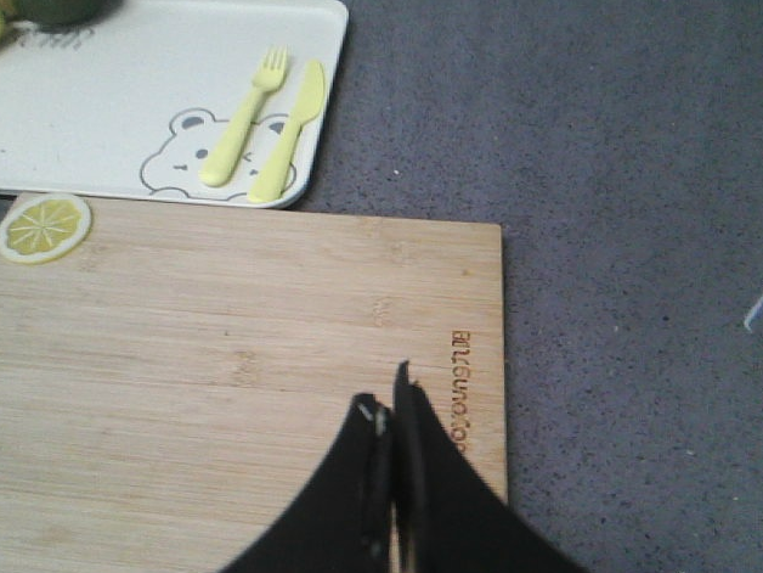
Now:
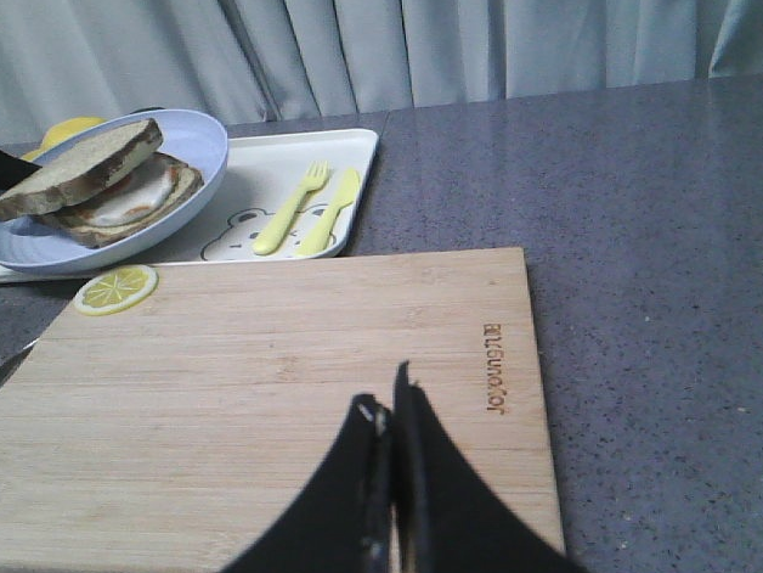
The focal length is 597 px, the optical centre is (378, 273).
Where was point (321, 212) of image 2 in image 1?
[280, 127]
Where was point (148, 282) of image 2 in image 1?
[82, 223]
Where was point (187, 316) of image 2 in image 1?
[130, 279]
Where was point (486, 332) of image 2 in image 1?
[455, 342]
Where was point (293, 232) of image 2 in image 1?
[247, 156]
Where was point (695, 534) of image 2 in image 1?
out of view
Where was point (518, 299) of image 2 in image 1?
[491, 300]
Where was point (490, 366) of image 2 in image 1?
[455, 388]
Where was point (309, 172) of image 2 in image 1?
[265, 61]
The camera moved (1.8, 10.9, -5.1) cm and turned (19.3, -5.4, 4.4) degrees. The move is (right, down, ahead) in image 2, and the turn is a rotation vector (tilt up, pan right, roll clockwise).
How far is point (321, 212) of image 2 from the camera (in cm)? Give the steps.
Match in image 1: (280, 127)
Lens distortion: small
Corrected for the turn = (280, 127) rotated by (-19.3, 5.4, -4.4) degrees = (336, 337)
Shift in y = 337 - 212 = 125 px
Pixels from centre = 337 - 273 = 64 px
Depth = (focal length * move down - pixels from centre * move ahead) / shift = (597 * 10.9 - 64 * (-5.1)) / 125 = (6507.3 - (-326.4)) / 125 = 6833.7 / 125 = 54.7 cm
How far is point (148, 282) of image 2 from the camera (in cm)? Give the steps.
Match in image 1: (82, 223)
Lens distortion: small
Corrected for the turn = (82, 223) rotated by (-19.3, 5.4, -4.4) degrees = (145, 446)
Shift in y = 446 - 282 = 164 px
Pixels from centre = 446 - 273 = 173 px
Depth = (focal length * move down - pixels from centre * move ahead) / shift = (597 * 10.9 - 173 * (-5.1)) / 164 = (6507.3 - (-882.3)) / 164 = 7389.6 / 164 = 45.1 cm
